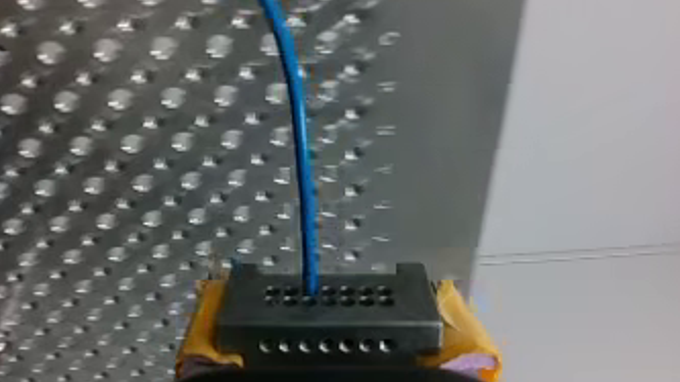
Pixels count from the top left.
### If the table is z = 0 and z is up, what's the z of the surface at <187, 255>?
It's 0.000 m up.

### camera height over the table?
It's 0.214 m up.

